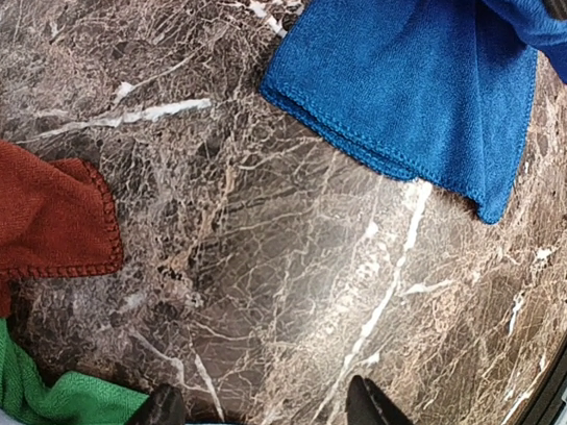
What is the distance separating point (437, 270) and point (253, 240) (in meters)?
0.106

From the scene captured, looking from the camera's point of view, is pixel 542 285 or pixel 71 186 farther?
pixel 542 285

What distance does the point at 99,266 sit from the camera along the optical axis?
0.145 metres

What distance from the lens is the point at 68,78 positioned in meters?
0.141

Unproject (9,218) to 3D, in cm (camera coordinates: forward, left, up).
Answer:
(12.0, 11.5, -0.3)

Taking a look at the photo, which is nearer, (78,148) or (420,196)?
(78,148)

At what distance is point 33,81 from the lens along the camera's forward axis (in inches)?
5.39

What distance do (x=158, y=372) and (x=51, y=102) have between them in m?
0.142

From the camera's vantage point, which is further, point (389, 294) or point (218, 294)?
point (389, 294)

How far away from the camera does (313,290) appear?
17.2cm

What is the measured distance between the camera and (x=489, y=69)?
19.2cm

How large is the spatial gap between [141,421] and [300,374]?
0.389 feet

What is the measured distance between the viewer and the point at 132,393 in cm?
14.7

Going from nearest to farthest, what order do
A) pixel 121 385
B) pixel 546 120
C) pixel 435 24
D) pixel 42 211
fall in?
pixel 42 211, pixel 121 385, pixel 435 24, pixel 546 120

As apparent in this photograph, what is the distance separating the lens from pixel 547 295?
217 millimetres

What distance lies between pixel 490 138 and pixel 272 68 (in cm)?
14.0

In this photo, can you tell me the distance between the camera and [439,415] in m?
0.196

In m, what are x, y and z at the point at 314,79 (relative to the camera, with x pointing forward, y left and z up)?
(0.165, -0.015, 0.064)

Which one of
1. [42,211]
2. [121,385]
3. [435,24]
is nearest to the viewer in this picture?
[42,211]

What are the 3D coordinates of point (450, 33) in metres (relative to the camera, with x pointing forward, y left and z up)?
(0.182, -0.103, 0.107)

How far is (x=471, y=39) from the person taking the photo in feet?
0.600

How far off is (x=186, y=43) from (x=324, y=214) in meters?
0.107

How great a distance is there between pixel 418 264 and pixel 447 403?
10.5 cm
